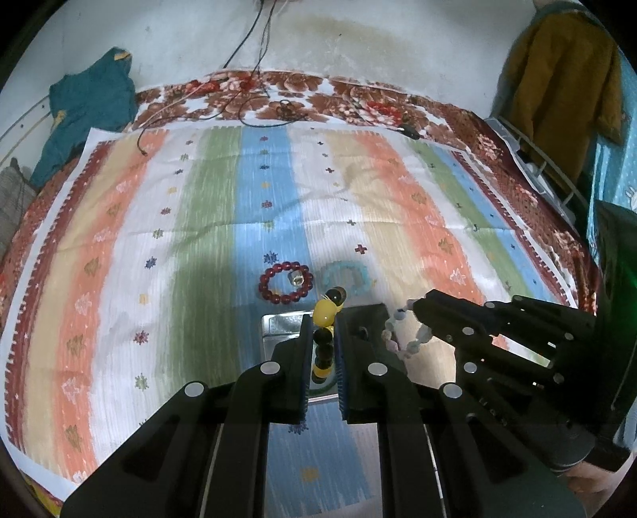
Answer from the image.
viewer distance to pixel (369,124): 71.4 centimeters
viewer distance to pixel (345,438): 22.3 centimeters
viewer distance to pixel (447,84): 82.9 centimeters
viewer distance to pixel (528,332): 10.8 centimeters
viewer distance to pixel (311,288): 33.9 centimeters
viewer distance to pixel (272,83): 71.9 centimeters
